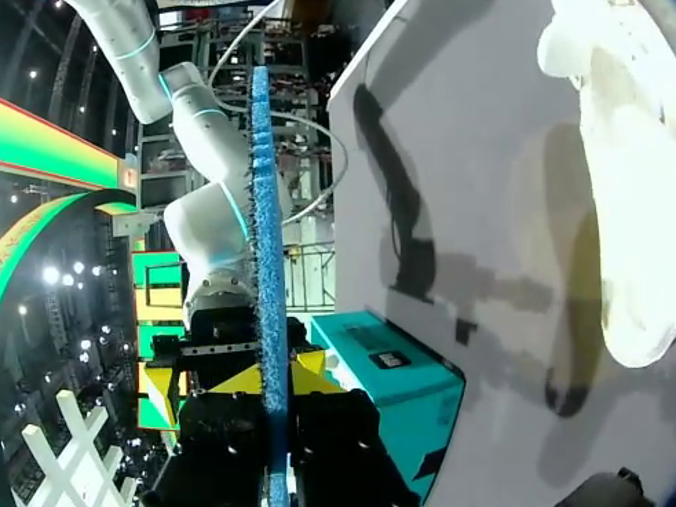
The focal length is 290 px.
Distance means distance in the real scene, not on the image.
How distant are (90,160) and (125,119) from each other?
1.807 meters

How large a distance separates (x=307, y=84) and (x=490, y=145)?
2422 millimetres

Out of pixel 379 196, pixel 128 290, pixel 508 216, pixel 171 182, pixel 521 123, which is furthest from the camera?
pixel 128 290

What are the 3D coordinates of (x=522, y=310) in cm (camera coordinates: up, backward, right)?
(-6.0, -26.8, 20.4)

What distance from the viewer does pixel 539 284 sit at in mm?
247

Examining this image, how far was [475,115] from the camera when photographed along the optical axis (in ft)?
1.021

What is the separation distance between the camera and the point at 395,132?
1.679 ft

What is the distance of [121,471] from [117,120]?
7.588 m

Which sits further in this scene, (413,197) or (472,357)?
(413,197)

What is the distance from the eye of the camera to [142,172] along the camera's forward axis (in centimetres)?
185.5

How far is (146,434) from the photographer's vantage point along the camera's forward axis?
4650 millimetres

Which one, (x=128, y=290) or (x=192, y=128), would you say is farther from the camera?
(x=128, y=290)

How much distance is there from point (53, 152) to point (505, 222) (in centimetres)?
484.4

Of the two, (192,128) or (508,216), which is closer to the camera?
(508,216)

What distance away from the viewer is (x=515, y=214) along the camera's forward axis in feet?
0.906

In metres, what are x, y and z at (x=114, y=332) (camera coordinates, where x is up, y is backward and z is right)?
(-1.709, -4.692, -4.667)

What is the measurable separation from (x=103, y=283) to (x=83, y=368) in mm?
1847

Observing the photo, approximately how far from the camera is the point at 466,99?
0.320 metres

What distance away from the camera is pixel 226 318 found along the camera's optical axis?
9.44 inches

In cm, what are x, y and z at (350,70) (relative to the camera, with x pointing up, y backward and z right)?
(49.8, -68.9, 5.2)

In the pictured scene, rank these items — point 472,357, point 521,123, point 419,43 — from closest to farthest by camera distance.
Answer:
point 521,123 < point 472,357 < point 419,43

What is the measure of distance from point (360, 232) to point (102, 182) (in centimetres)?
521.3

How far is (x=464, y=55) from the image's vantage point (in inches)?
11.70
